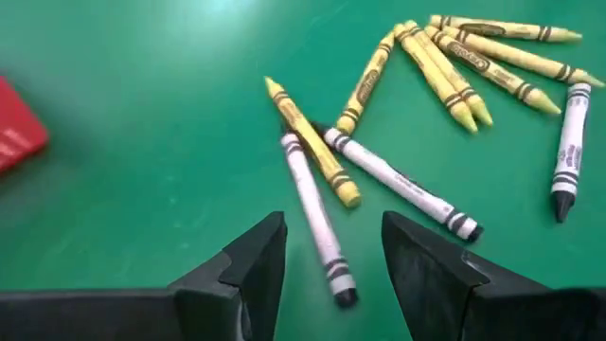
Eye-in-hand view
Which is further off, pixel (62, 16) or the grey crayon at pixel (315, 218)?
Pixel (62, 16).
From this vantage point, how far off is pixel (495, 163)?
6.1in.
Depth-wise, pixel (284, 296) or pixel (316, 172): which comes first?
Pixel (284, 296).
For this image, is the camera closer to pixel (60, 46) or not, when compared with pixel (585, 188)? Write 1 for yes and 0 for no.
0
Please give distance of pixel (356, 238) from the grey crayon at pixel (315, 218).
0.8in.
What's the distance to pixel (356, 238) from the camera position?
5.3in.
